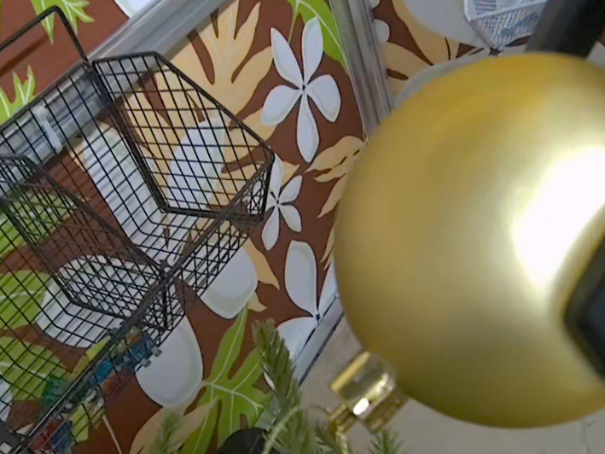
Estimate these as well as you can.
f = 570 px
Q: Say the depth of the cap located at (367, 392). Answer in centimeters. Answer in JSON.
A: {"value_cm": 9}
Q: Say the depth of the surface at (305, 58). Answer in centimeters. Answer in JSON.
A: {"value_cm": 70}
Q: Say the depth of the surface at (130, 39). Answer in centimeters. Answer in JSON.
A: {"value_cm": 47}
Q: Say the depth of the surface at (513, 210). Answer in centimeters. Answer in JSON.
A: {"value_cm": 8}
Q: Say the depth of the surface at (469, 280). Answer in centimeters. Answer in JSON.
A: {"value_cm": 8}
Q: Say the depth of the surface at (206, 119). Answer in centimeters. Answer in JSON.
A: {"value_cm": 57}
